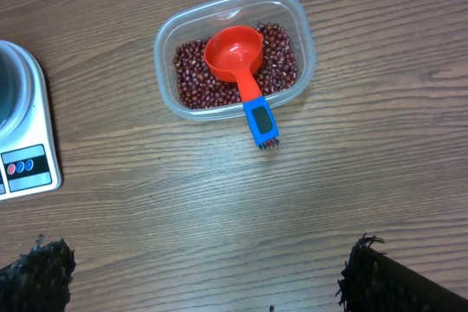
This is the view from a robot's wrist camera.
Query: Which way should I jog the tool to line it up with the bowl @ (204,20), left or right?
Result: Left.
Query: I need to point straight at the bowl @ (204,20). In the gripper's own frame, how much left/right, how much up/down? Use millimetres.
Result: 11 millimetres to the left; 78 millimetres up.
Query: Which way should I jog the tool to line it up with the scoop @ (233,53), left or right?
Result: Right.
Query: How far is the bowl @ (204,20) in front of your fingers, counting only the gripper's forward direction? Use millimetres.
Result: 262 millimetres.
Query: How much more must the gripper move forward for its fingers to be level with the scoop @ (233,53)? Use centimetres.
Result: 27.8 centimetres.
